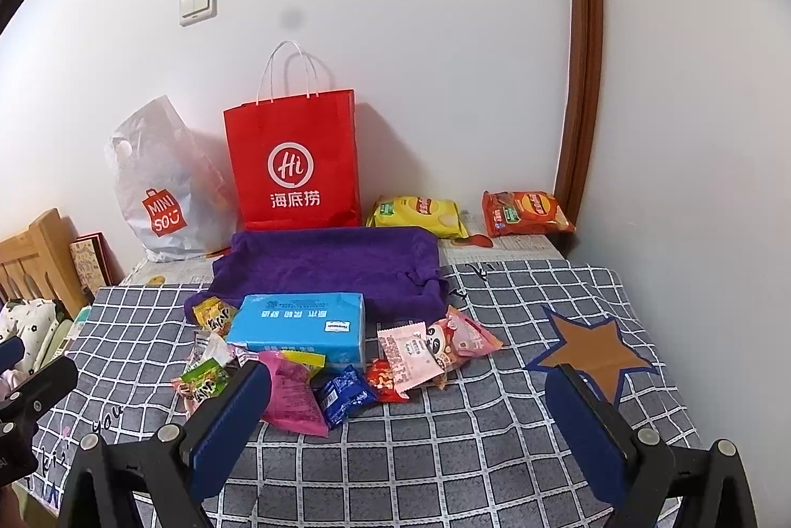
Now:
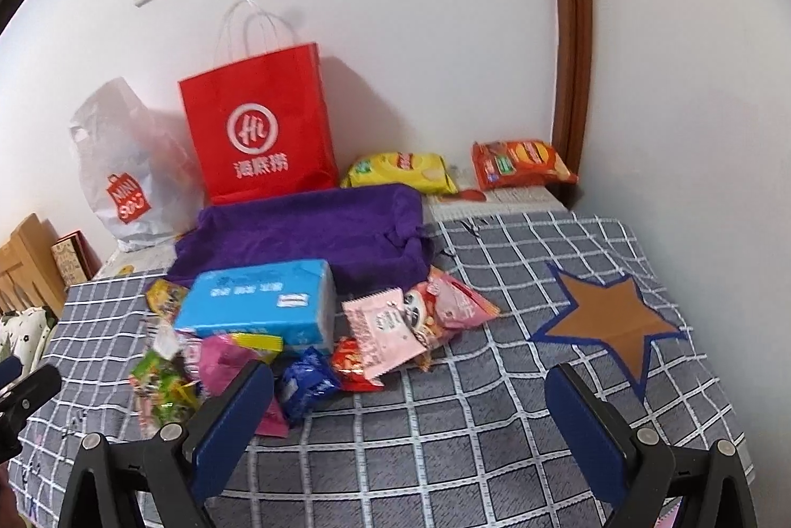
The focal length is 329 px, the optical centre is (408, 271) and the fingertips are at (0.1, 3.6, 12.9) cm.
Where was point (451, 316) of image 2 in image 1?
[464, 347]
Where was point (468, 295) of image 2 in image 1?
[478, 330]
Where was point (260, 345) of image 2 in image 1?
[307, 361]
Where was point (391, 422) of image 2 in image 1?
[414, 427]
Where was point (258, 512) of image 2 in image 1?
[301, 498]
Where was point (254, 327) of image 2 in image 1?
[303, 346]
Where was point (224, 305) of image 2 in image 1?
[274, 325]
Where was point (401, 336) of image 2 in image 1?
[425, 360]
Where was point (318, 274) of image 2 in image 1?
[357, 306]
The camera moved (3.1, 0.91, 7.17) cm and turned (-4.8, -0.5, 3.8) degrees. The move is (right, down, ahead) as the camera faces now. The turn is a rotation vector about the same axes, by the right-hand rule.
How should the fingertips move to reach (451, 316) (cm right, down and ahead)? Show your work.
In image 1: (464, 347)
Lens distortion: too large to triangulate
Estimated depth ~ 27.3 cm
Right of the camera = (x - centre x) * depth / focal length = (451 - 408) * 27.3 / 329 = 3.6 cm
Down from the camera = (y - centre y) * depth / focal length = (316 - 271) * 27.3 / 329 = 3.7 cm
Offset = (right, down, depth) - fingertips = (3.6, 3.7, 27.3) - (0.1, 3.6, 12.9) = (3.5, 0.1, 14.4) cm
Would closing now pinch that exact spot? no
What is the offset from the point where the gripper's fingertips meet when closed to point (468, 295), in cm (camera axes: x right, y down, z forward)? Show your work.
In image 1: (478, 330)
Lens distortion: too large to triangulate
Estimated depth ~ 28.2 cm
Right of the camera = (x - centre x) * depth / focal length = (468 - 408) * 28.2 / 329 = 5.1 cm
Down from the camera = (y - centre y) * depth / focal length = (295 - 271) * 28.2 / 329 = 2.1 cm
Offset = (right, down, depth) - fingertips = (5.1, 2.1, 28.2) - (0.1, 3.6, 12.9) = (5.0, -1.5, 15.3) cm
Would closing now pinch that exact spot? no
